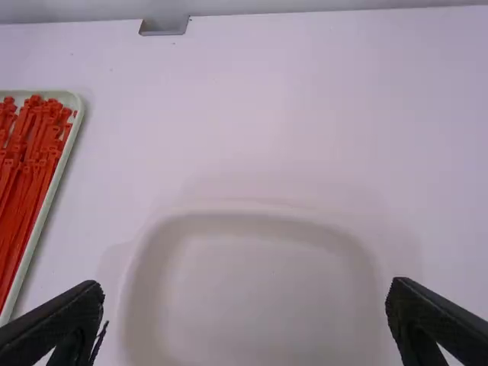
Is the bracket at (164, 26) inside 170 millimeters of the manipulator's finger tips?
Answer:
No.
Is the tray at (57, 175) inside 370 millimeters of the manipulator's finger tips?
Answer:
Yes.
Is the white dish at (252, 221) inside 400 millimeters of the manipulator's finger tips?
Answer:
Yes.
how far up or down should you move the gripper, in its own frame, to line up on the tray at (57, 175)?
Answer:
50 millimeters down.
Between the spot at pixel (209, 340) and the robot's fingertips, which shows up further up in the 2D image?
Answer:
The robot's fingertips.
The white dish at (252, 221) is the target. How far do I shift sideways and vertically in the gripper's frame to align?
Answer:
4 millimeters to the right, then 58 millimeters down.
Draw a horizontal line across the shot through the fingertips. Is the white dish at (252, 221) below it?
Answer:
No.
